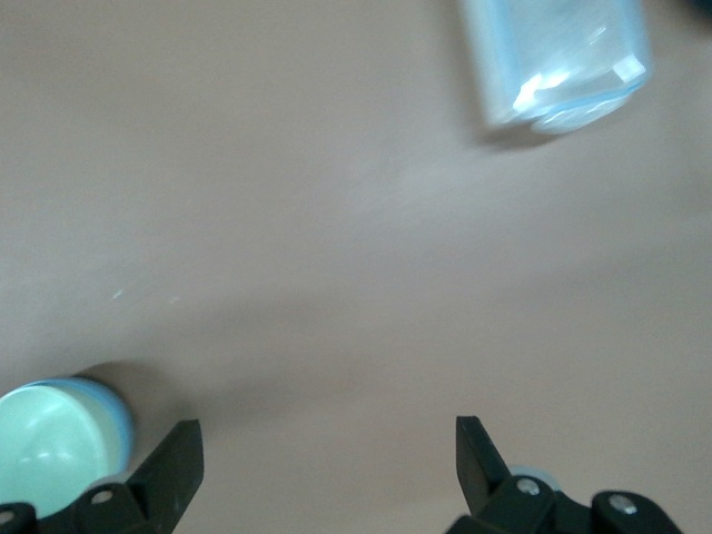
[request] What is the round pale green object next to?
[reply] It is next to the left black gripper finger.
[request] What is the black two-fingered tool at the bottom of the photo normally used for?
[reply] Gripping and picking up objects
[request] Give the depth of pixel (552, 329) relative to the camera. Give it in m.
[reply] 0.478 m
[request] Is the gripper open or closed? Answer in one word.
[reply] Open
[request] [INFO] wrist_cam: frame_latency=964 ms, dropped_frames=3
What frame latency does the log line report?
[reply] The log line reports a frame latency of 964 ms.
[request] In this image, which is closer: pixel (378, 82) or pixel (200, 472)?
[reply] pixel (200, 472)
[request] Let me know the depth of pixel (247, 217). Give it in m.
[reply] 0.456 m
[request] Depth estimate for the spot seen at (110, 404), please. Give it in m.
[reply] 0.419 m
